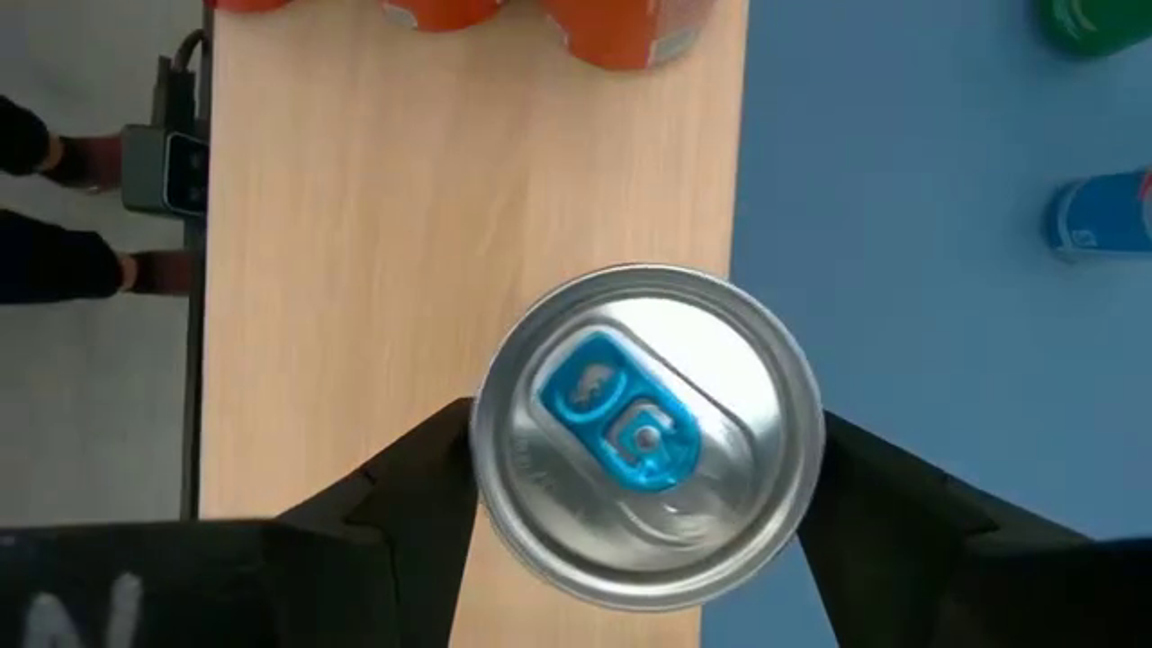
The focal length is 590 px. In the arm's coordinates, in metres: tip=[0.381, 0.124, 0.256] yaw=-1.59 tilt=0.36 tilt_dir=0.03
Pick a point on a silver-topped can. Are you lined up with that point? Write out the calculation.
Silver-topped can: pixel (643, 429)
Going straight down, the gripper lands at: (638, 428)
Gap right in the picture ≈ -0.001 m
Gap up in the picture ≈ 0.005 m
Picture right, in the arm's axes = (cos(yaw), sin(yaw)) = (cos(-1.59), sin(-1.59)) = (-0.019, -1.000)
Picture up, in the arm's axes = (-sin(yaw), cos(yaw)) = (1.000, -0.019)
Move = gap right × picture right + gap up × picture up = -0.001 × (-0.019, -1.000) + 0.005 × (1.000, -0.019) = (0.005, 0.001) m
Goal = tip + move = (0.381, 0.124) + (0.005, 0.001) = (0.386, 0.125) m
Distance to move = √(0.005² + 0.001²) = 0.005 m
Lined up (within 0.02 m)? 0.005 < 0.02, so yes
